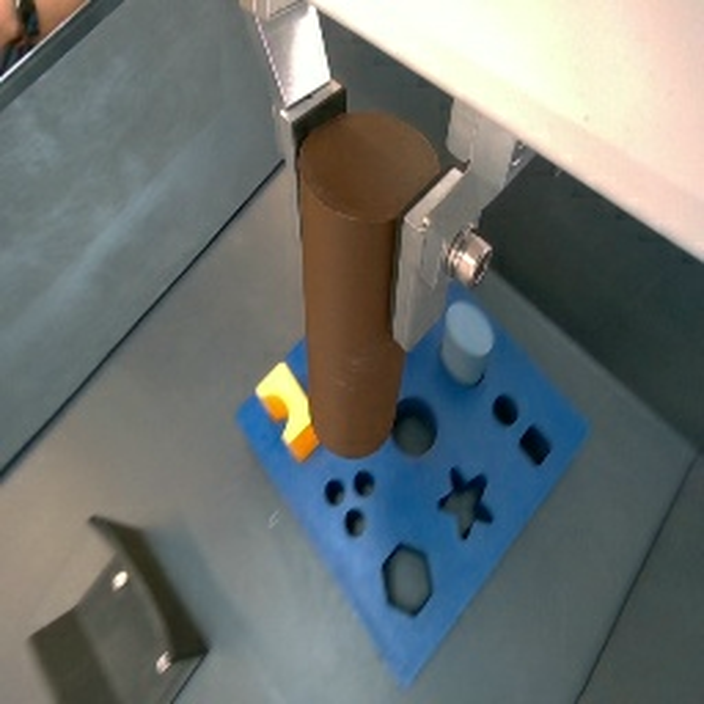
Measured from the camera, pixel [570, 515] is 39.5 centimeters away.
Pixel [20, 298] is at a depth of 45.6 centimeters.
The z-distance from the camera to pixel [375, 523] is 36.5 centimeters.
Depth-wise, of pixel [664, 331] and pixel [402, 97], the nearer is pixel [664, 331].
